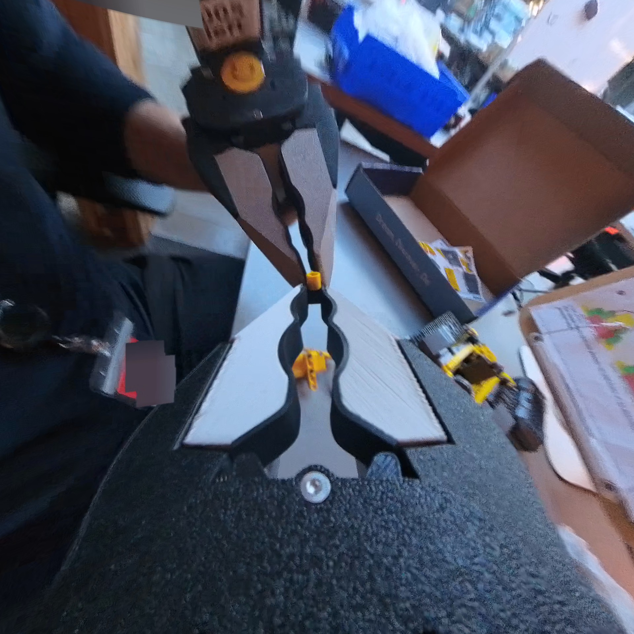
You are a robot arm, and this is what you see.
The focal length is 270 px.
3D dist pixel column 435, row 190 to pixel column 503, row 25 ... 402.3 cm
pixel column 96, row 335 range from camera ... 22.6 cm
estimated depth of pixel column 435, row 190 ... 58.6 cm
